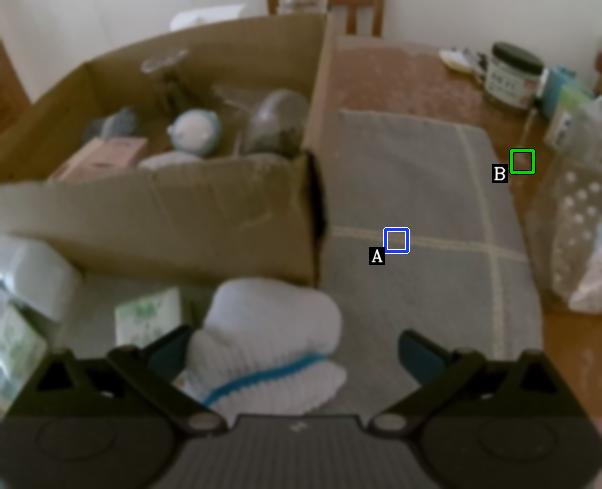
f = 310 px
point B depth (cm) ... 25
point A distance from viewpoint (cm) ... 20
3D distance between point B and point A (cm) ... 19
